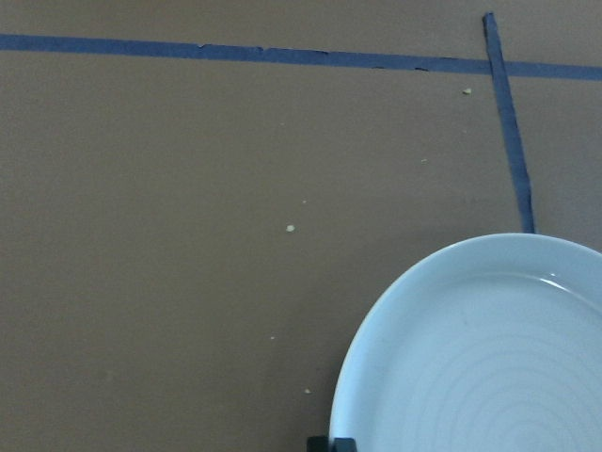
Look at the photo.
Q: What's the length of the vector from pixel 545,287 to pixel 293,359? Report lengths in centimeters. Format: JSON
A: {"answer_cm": 12.7}
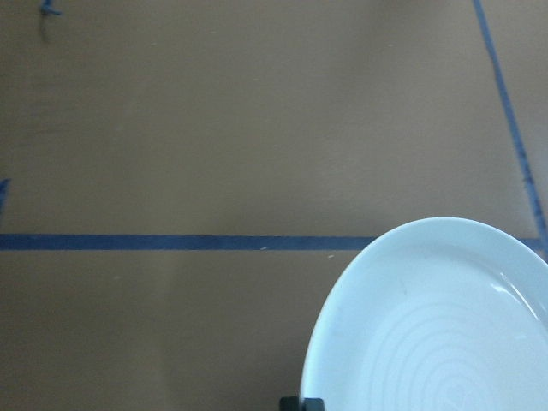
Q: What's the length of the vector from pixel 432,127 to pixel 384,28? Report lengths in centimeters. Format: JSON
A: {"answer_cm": 10.7}
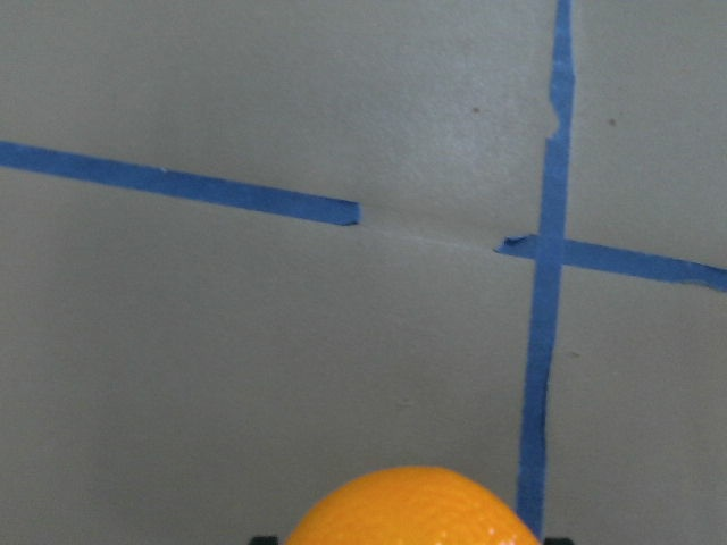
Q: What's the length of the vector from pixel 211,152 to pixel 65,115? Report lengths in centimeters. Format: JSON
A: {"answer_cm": 5.8}
